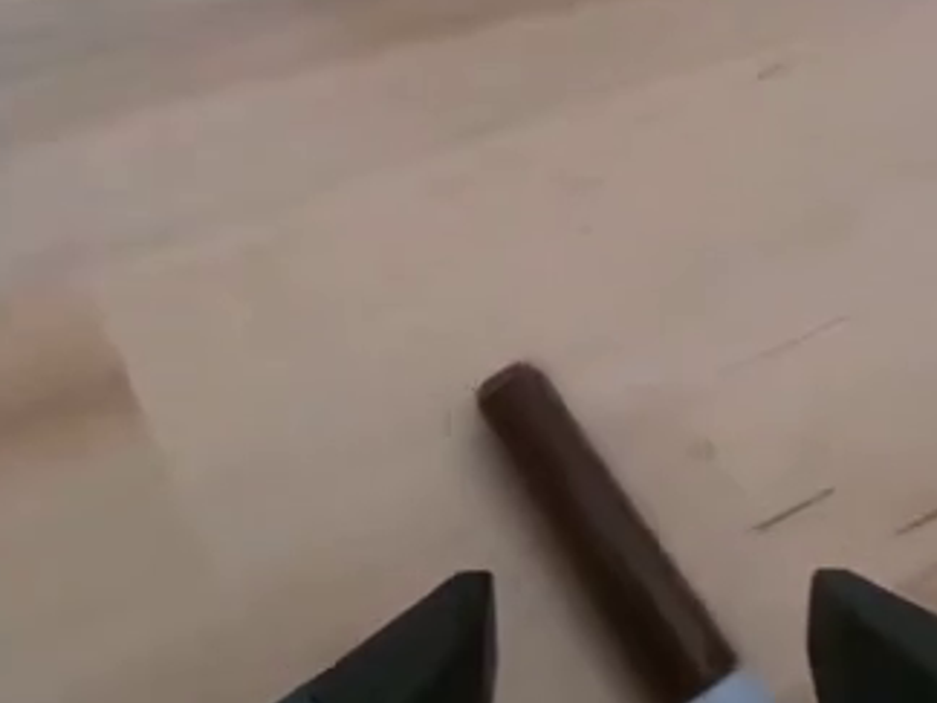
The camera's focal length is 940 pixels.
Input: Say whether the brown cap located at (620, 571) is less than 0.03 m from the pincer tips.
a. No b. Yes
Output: b. Yes
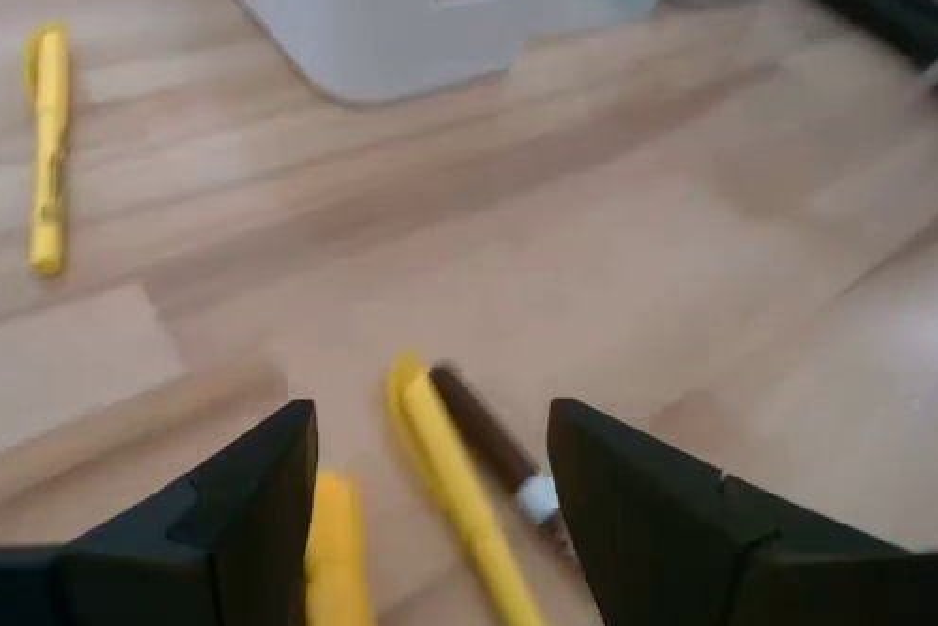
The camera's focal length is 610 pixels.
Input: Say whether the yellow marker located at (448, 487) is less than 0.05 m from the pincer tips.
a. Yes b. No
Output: b. No
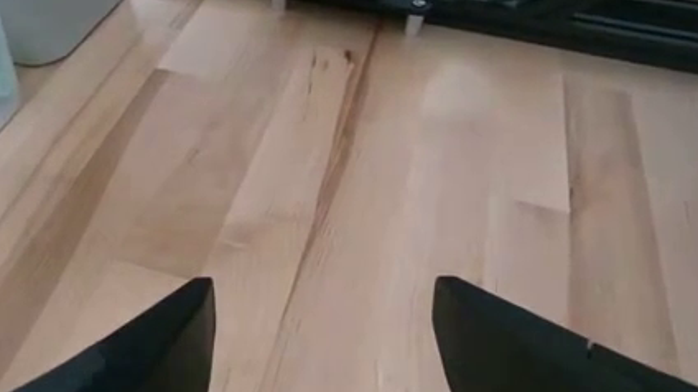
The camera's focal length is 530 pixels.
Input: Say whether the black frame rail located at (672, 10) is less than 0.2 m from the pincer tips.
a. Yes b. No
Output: b. No
